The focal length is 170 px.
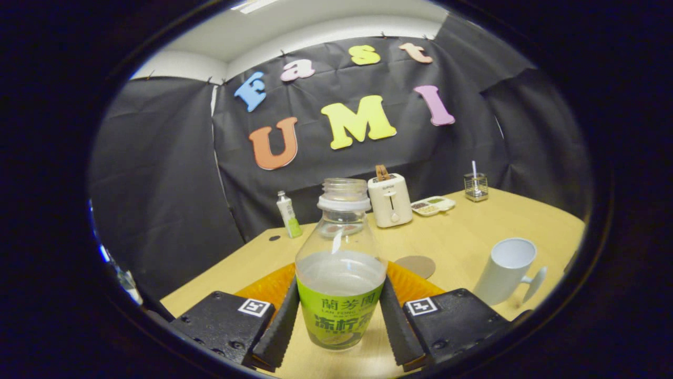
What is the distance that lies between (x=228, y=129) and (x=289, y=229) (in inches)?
33.90

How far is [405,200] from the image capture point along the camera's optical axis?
51.2 cm

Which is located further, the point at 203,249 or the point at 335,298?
the point at 203,249

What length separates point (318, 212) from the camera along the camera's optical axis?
33.96 inches

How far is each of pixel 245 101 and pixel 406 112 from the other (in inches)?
40.36

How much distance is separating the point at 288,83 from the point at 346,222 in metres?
1.12

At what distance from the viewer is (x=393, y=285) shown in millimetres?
95

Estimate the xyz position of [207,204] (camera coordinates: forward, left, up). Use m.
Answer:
(0.747, 0.769, -0.076)

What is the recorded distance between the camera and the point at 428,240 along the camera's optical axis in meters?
0.39

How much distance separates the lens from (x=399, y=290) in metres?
0.09

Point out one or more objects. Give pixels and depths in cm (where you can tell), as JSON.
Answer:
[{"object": "tray", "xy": [432, 205], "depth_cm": 59.0}, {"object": "small tube", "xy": [288, 214], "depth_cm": 64.2}, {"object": "cup", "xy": [507, 268]}, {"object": "table", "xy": [473, 231], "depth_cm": 33.2}, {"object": "coaster", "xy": [415, 266], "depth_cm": 29.3}, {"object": "toaster", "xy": [390, 200], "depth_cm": 51.1}]

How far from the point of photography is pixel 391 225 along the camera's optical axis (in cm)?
52.9

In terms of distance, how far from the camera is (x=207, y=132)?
0.79 meters

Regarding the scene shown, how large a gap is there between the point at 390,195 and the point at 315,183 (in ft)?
1.48

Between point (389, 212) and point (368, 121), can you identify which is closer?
point (389, 212)

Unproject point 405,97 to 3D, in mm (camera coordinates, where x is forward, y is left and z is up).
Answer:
(723, -347, 593)

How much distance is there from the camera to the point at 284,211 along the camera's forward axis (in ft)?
2.09

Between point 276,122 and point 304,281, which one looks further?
point 276,122
